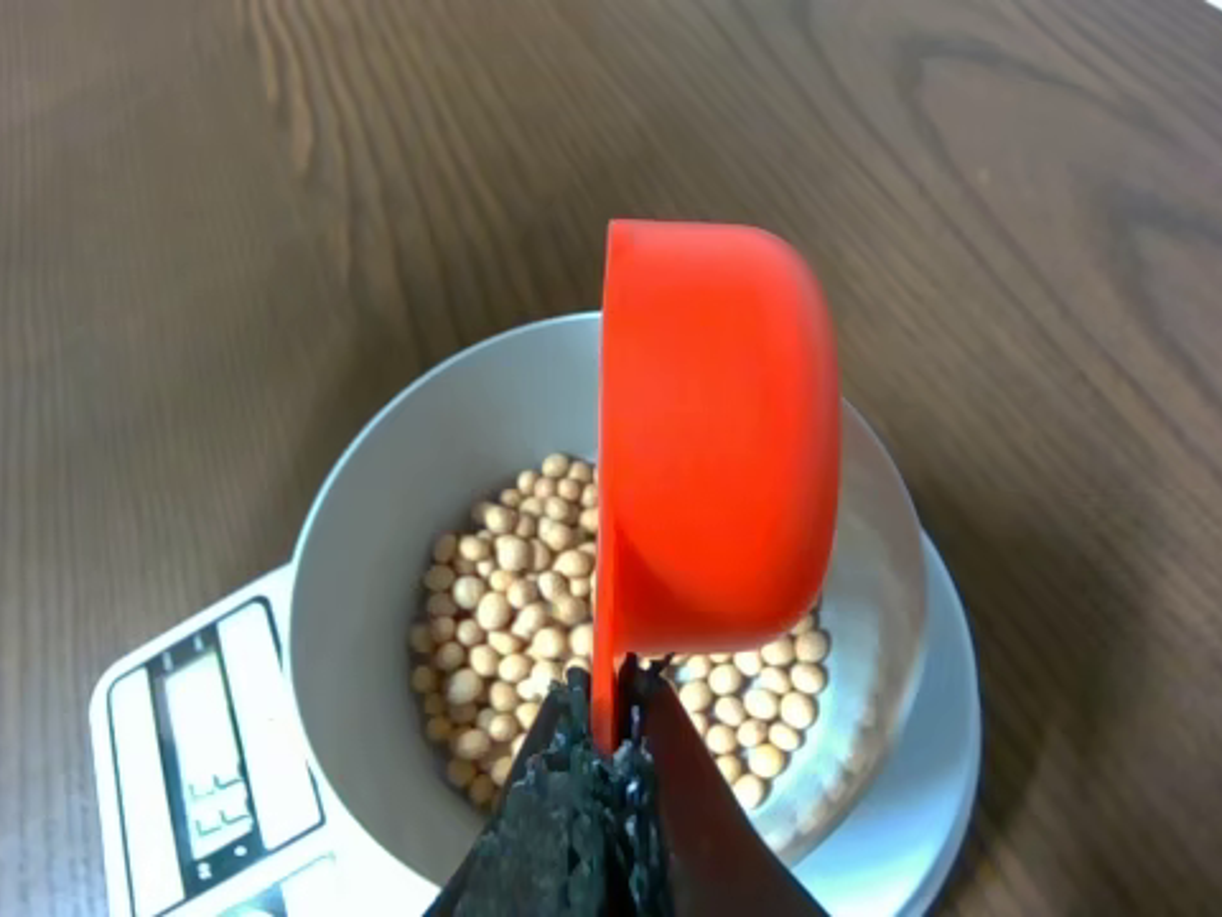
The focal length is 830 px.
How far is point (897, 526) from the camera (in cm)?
14.9
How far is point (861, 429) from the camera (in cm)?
15.8
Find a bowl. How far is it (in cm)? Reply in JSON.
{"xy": [500, 408], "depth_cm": 19.3}
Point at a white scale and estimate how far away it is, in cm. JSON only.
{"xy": [232, 839], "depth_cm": 20.4}
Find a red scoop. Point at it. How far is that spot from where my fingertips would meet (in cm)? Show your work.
Where the fingertips would meet: pixel (583, 758), depth ≈ 9.5 cm
Red scoop: pixel (721, 403), depth ≈ 9.7 cm
Ahead = object depth - fingertip depth = 9.7 - 9.5 = 0.2 cm
Right of the fingertips ≈ 1.6 cm
Down from the fingertips ≈ -4.1 cm
Straight-line distance = √(ahead² + right² + down²) = √(0.2² + 1.6² + (-4.1)²) = 4.4 cm
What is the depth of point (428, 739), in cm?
17.8
